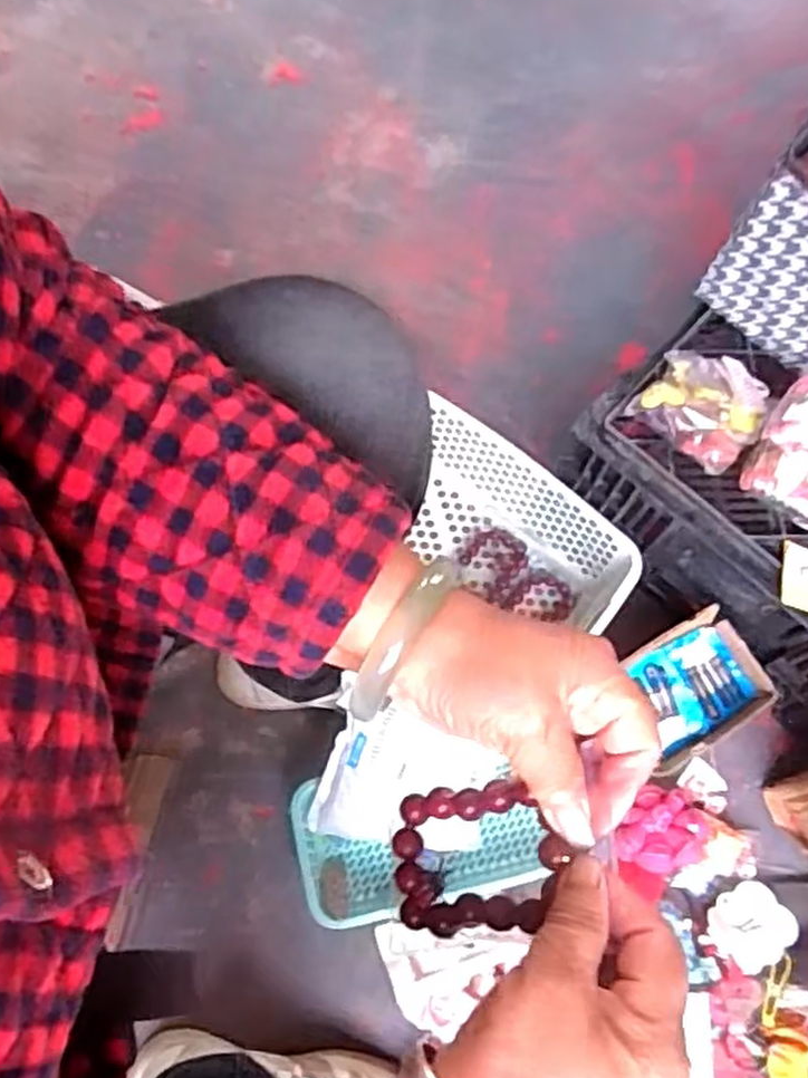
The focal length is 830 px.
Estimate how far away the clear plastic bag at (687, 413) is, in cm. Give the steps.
Edges: (658, 372), (756, 440)
Physical size ≈ 10.0 cm
Apparent size = √((756 - 658)² + (440 - 372)²) = 119 px
Depth = focal length × physical size / apparent size = 830 × 10.0 / 119 = 69.7 cm
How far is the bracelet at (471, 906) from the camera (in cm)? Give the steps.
Edges: (391, 854), (570, 854)
Physical size ≈ 7.6 cm
Apparent size = 570 - 391 = 179 px
Depth = focal length × physical size / apparent size = 830 × 7.6 / 179 = 35.2 cm
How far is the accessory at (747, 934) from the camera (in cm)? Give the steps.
Edges: (717, 896), (781, 960)
Physical size ≈ 8.2 cm
Apparent size = √((781 - 717)² + (960 - 896)²) = 91 px
Depth = focal length × physical size / apparent size = 830 × 8.2 / 91 = 74.8 cm
